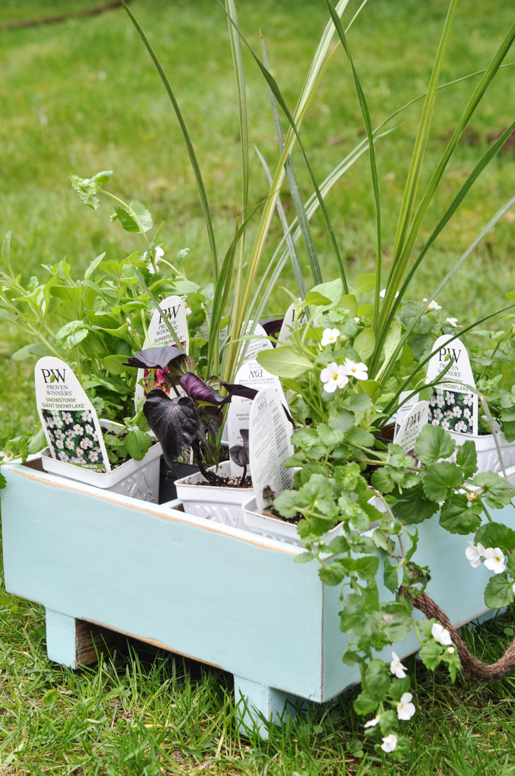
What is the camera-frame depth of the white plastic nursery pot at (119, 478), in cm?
200.0
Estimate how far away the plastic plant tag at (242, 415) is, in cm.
201.0
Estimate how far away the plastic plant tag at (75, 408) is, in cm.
196.4
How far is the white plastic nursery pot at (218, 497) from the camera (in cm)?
192.4
